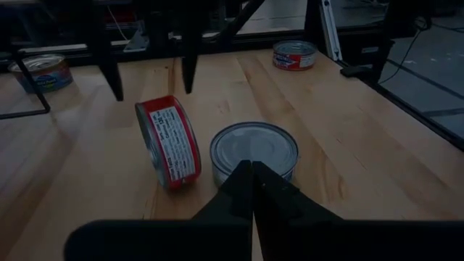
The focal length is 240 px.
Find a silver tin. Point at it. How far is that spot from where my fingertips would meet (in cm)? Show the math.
Where the fingertips would meet: at (255, 173), depth ≈ 11.0 cm
Silver tin: at (253, 148), depth ≈ 23.3 cm
Forward = object depth − fingertip depth = 23.3 − 11.0 = 12.3 cm
Right of the fingertips ≈ 0.9 cm
Down from the fingertips ≈ -0.3 cm
Straight-line distance = √(forward² + right² + down²) = √(12.3² + 0.9² + (-0.3)²) = 12.3 cm
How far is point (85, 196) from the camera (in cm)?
23.1
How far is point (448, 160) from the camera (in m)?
0.255
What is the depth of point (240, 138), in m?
0.244
